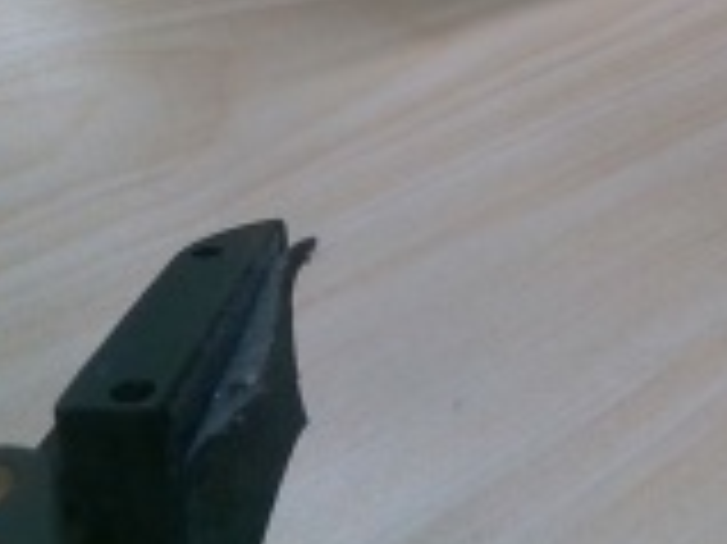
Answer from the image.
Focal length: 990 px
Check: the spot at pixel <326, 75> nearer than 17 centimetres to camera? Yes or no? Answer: No
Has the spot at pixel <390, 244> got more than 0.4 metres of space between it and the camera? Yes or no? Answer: No
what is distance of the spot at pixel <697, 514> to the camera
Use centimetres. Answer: 17.4 centimetres
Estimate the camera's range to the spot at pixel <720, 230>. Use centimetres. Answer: 21.3 centimetres
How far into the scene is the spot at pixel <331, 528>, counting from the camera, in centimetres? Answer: 16.1 centimetres
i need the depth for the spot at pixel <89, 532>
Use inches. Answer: 2.9 inches
